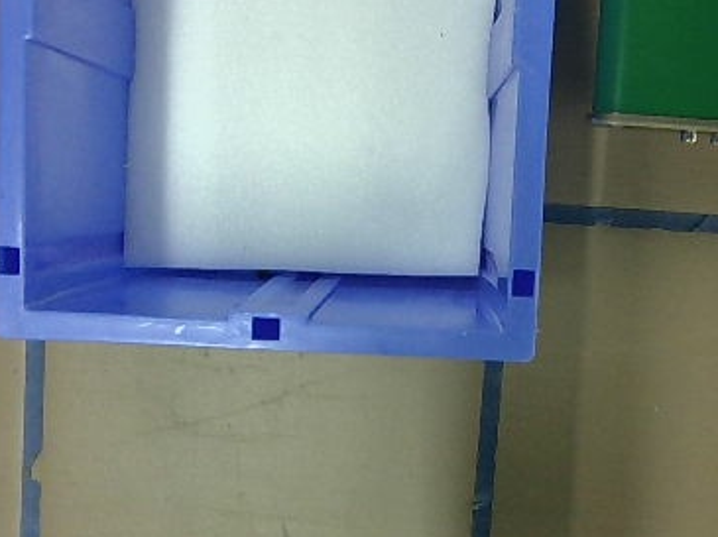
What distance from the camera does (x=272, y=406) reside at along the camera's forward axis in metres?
0.48

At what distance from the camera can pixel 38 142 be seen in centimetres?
35.8

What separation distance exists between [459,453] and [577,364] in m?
0.08

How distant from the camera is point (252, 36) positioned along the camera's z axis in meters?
0.43

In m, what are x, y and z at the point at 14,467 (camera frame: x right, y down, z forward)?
(-0.181, 0.105, 0.498)

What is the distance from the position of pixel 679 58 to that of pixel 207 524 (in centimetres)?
33.4

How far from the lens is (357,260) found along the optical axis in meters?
0.44

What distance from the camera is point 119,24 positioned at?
422mm

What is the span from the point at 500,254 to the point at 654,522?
0.664 feet

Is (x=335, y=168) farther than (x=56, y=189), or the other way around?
(x=335, y=168)

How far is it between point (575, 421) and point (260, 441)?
0.546 feet

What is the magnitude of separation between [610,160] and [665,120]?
0.06 metres

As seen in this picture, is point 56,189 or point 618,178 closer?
point 56,189

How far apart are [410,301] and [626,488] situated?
17.3cm

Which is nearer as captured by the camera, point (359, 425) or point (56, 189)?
point (56, 189)

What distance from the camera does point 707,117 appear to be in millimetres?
392

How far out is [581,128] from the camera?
1.501ft

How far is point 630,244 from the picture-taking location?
46.1 cm

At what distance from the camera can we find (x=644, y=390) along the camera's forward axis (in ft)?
1.53

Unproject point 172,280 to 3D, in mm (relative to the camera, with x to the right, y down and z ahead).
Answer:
(-89, 6, 447)

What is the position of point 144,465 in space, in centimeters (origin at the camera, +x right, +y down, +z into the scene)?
(-11.3, 10.4, 49.2)
